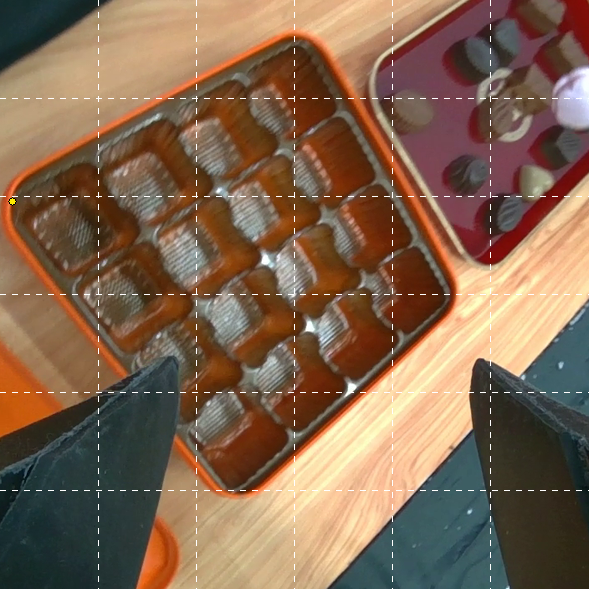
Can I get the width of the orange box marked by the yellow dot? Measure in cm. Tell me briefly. Best guess: 18.5 cm.
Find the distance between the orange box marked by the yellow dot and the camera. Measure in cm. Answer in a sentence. I'd estimate 22.4 cm.
